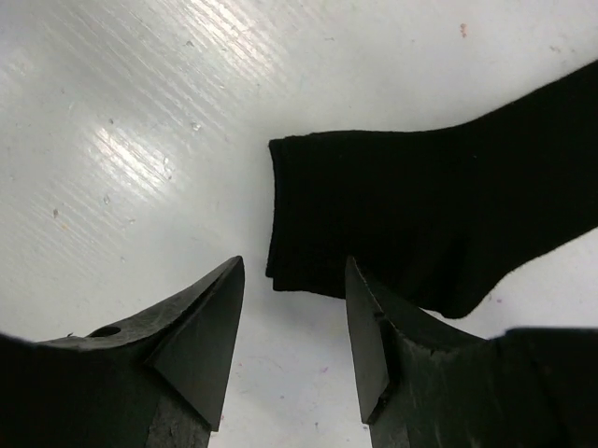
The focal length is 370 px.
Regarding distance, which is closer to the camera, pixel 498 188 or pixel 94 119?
pixel 94 119

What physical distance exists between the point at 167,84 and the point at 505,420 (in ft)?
0.56

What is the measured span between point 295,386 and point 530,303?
0.15 meters

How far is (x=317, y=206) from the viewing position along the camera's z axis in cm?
17.3

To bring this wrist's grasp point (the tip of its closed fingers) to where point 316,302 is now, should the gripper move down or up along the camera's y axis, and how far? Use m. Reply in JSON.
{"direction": "down", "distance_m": 0.025}

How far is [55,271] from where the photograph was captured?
176 millimetres

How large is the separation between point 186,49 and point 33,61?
63mm

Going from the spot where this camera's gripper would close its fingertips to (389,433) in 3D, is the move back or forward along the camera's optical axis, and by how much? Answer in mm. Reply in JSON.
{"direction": "back", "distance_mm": 71}

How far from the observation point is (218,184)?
0.17 m

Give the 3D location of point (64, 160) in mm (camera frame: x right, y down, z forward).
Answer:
(-109, -28, 164)

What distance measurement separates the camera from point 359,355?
0.11 meters

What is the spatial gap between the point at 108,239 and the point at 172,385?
0.413ft

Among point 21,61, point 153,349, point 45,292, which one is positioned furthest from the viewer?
point 45,292

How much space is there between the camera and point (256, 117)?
16.9 cm

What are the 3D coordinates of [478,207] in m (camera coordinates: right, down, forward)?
(0.087, -0.007, 0.184)

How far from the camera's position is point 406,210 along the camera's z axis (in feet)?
0.58

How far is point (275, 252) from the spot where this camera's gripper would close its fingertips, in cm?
3.6

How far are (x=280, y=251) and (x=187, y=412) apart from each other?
10.4 cm

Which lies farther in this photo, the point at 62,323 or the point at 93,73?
the point at 62,323

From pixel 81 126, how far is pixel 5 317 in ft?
0.34

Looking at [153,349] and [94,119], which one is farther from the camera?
[94,119]

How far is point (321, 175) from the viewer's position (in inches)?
6.70

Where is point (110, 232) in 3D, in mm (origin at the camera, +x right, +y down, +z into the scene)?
(-94, 5, 175)

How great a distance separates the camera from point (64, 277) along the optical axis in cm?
17.8

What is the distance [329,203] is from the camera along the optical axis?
0.17 meters

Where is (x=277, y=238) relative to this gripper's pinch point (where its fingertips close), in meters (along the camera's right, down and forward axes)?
(-0.009, -0.010, 0.031)

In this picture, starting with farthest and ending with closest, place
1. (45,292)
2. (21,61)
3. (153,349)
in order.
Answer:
(45,292), (21,61), (153,349)
